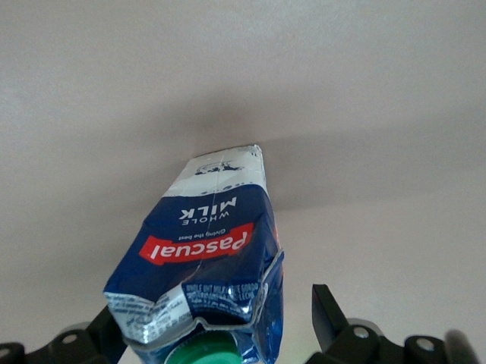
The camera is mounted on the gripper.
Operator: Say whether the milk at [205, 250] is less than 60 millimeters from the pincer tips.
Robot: Yes
